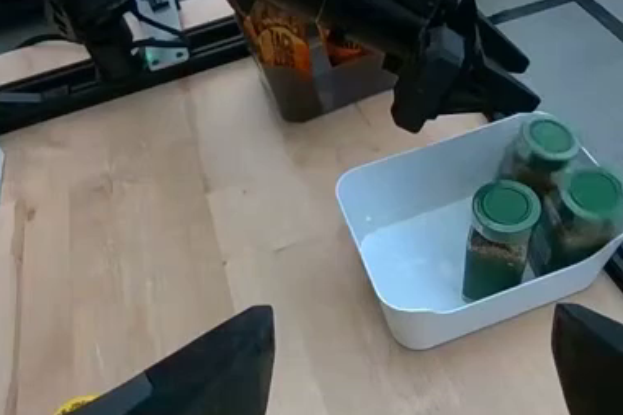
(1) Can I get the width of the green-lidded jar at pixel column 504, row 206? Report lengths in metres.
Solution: approximately 0.040 m
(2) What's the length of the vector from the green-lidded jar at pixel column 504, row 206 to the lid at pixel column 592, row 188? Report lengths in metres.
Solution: approximately 0.062 m
